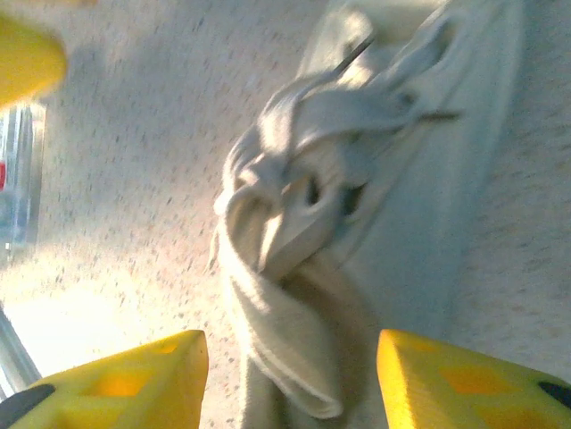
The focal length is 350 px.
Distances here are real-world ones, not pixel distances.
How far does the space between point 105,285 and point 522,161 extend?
27.4cm

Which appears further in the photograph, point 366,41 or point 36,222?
point 36,222

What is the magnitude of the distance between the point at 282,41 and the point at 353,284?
0.169m

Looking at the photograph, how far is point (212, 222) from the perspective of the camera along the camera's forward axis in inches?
8.82

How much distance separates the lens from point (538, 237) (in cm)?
15.3

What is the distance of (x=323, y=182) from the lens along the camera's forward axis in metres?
0.109

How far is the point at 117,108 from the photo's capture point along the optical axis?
0.882 ft

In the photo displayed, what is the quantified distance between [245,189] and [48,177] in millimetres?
269

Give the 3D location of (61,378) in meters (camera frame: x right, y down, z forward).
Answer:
(-0.044, 0.031, 0.067)

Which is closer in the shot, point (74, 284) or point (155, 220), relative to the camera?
point (155, 220)

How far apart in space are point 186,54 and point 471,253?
220mm

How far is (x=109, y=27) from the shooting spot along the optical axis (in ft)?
0.918

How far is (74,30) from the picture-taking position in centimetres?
29.8

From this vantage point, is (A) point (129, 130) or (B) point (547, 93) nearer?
(B) point (547, 93)

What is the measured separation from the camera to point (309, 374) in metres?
0.107

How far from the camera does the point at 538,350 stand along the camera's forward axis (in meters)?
0.150

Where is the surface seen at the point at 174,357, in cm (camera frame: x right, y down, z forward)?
(-2.4, 3.0, 7.5)
